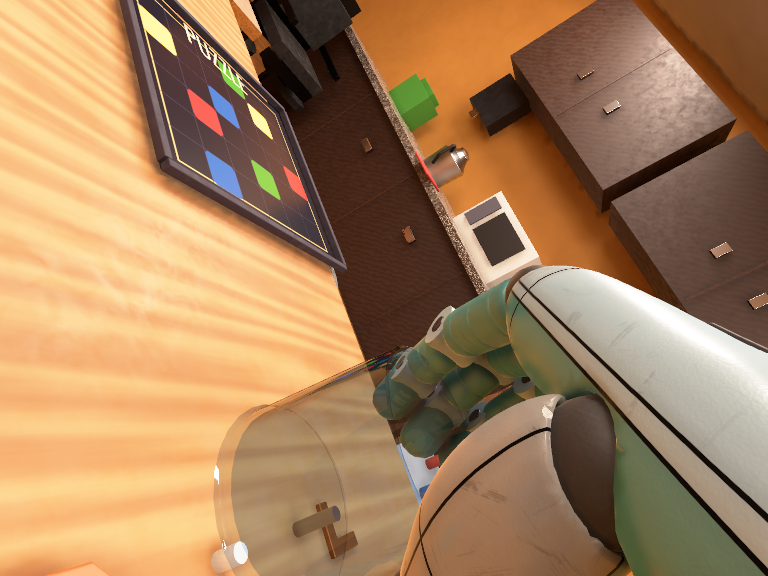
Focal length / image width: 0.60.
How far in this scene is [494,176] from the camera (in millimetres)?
4186

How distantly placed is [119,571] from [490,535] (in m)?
0.416

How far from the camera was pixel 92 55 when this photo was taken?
0.697m

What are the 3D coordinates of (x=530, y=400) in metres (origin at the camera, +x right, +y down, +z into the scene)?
(0.029, 0.022, 0.093)

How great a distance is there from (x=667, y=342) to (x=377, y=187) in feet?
11.700

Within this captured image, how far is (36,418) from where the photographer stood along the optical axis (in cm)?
37.7

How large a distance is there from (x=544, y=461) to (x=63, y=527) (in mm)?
414

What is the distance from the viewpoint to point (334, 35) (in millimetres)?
3734

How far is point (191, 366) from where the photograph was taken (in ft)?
1.848

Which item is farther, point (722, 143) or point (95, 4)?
point (722, 143)

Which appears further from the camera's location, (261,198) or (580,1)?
(580,1)

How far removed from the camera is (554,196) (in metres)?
3.936

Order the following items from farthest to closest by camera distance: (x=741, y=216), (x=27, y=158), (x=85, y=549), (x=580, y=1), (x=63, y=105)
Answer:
(x=580, y=1) > (x=741, y=216) > (x=63, y=105) > (x=27, y=158) > (x=85, y=549)

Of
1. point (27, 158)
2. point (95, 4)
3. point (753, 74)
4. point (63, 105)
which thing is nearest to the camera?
point (27, 158)

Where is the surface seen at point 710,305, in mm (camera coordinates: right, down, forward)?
(1982, 106, 2854)

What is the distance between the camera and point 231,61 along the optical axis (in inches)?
47.34

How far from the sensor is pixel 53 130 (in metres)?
0.550

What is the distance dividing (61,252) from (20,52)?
0.284 metres

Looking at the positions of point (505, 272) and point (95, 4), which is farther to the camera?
point (505, 272)

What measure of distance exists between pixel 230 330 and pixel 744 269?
10.581 feet

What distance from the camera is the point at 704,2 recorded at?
3.413 m

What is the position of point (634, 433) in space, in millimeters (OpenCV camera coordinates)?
(38, 22, 72)

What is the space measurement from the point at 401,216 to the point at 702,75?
2665mm
